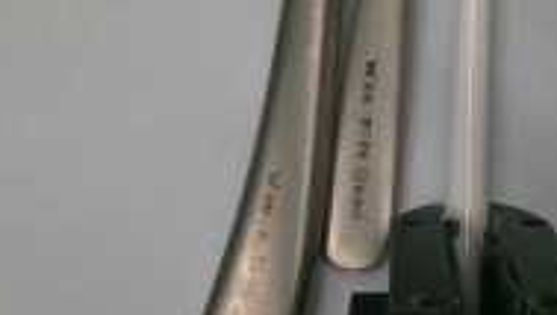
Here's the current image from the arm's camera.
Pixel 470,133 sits 11.3 cm from the camera.
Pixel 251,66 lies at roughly 13.0 cm from the camera.
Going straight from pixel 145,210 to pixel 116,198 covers 0.7 cm.
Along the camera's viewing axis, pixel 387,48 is 12.1 cm out.
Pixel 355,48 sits 12.2 cm from the camera.
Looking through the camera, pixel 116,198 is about 12.9 cm away.
